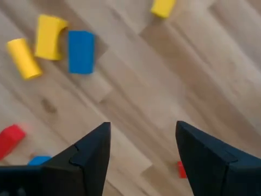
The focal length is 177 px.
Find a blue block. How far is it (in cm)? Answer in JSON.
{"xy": [80, 51], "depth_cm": 25.6}
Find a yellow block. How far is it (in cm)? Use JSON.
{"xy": [49, 37], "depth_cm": 26.3}
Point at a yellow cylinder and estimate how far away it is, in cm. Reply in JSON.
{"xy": [24, 57], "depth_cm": 27.2}
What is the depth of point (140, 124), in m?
0.303
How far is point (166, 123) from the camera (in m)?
0.297
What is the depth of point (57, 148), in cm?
33.2
